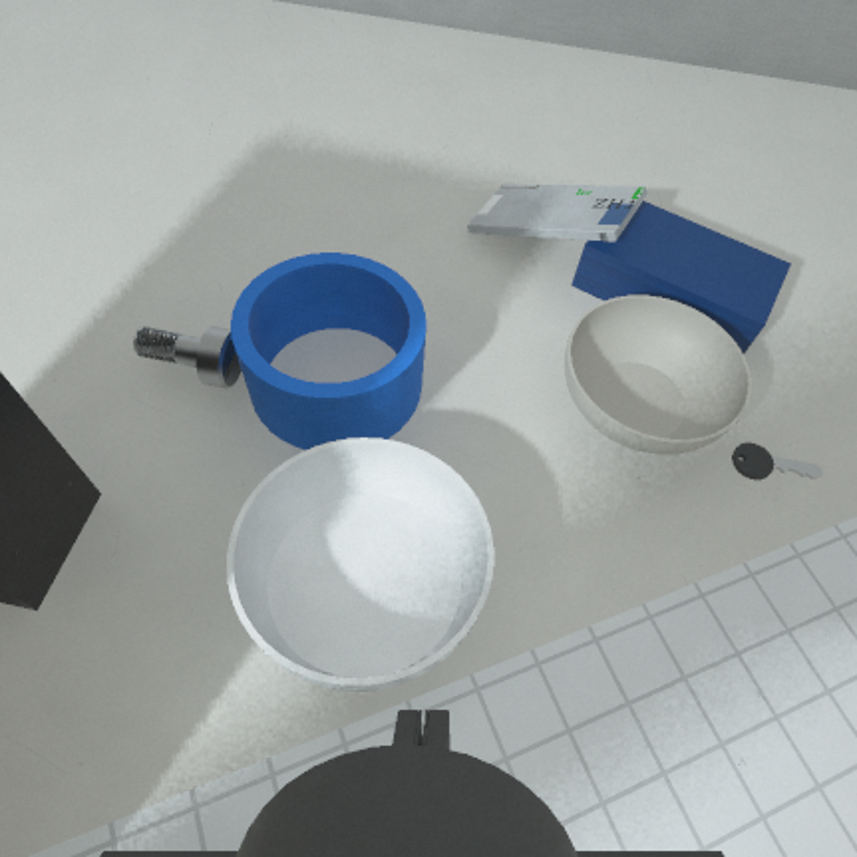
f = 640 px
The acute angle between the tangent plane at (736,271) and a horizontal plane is 0°.
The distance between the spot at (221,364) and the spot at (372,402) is 8.3 centimetres.
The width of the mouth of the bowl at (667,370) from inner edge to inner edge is 9.2 centimetres.
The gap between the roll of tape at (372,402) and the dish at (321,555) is 1.9 centimetres.
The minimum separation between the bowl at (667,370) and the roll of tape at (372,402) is 7.2 centimetres.
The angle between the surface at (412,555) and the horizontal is 0°.
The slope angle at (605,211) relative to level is 23°.
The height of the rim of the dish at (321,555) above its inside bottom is 3.5 centimetres.
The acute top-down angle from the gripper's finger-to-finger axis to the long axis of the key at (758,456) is 18°.
